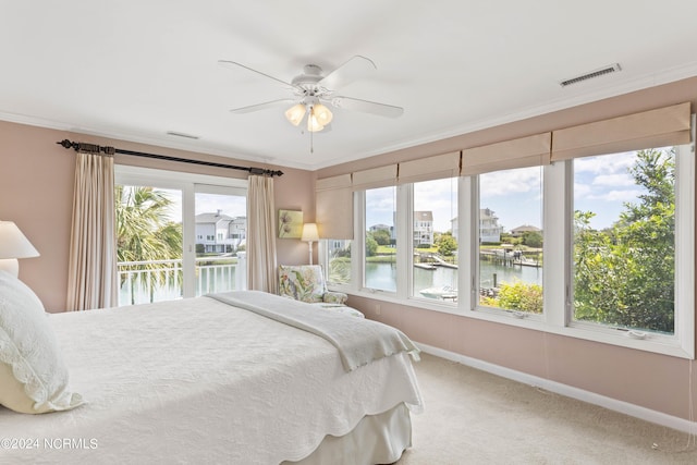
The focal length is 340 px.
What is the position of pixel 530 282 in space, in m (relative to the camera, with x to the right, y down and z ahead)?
(1.71, 0.47, 3.18)

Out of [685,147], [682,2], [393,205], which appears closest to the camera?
[682,2]

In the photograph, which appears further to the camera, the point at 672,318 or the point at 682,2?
the point at 672,318

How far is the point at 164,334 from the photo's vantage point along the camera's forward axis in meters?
2.01

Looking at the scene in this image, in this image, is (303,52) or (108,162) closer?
(303,52)

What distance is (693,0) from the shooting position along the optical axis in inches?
65.1

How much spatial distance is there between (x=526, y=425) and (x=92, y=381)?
265 centimetres

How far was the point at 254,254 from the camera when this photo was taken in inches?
183

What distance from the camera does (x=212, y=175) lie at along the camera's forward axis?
4438mm

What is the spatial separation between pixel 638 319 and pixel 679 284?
382 millimetres

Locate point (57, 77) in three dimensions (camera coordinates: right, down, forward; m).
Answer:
(-2.08, -1.11, 2.43)

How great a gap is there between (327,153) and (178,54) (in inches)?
107

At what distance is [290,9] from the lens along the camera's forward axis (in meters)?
1.71

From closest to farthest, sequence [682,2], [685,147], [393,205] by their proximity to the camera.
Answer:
[682,2]
[685,147]
[393,205]

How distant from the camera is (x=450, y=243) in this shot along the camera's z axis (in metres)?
3.85

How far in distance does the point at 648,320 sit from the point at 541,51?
2123mm

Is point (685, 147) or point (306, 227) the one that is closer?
point (685, 147)

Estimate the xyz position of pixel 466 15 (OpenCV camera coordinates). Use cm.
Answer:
(62, -113, 177)

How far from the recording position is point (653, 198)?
254 centimetres

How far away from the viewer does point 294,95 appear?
8.33 feet

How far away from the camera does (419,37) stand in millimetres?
1948

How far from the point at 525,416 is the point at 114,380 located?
2.67 meters

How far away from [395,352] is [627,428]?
1815mm
